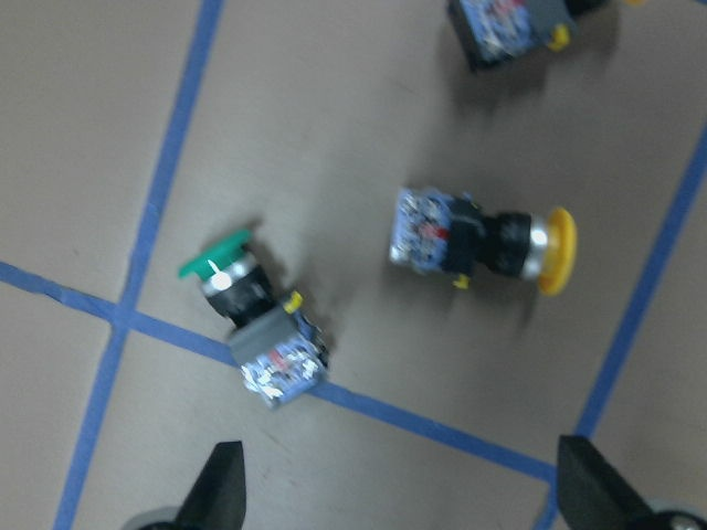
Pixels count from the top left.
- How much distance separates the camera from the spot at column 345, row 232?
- About 253 millimeters
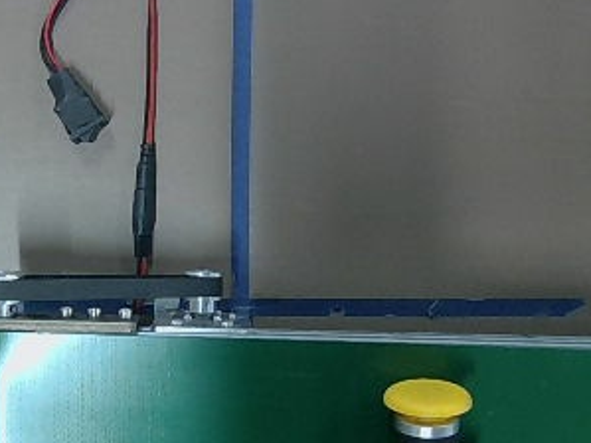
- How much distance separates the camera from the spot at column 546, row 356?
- About 447 millimeters
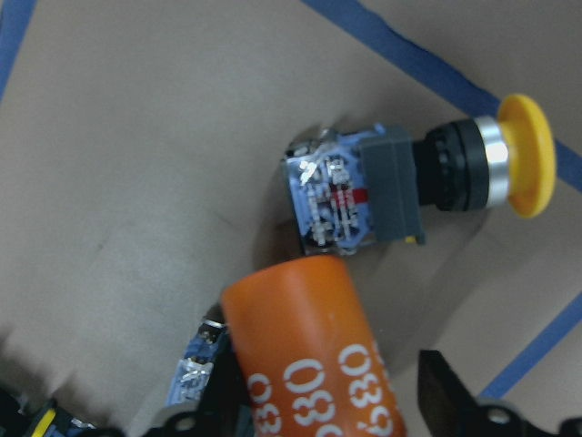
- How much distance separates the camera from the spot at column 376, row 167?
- About 129 millimeters
